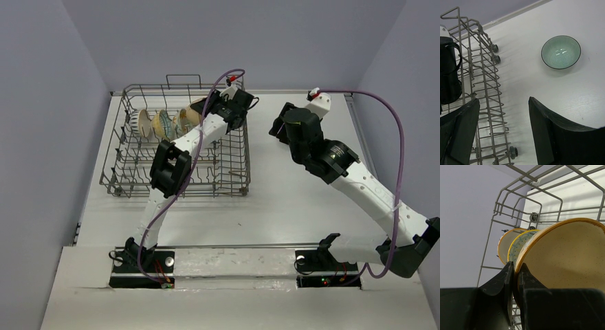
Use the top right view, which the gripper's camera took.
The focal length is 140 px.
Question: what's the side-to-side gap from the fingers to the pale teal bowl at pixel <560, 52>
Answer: right: 176 millimetres

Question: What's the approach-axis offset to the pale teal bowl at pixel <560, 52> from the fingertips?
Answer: 279 millimetres

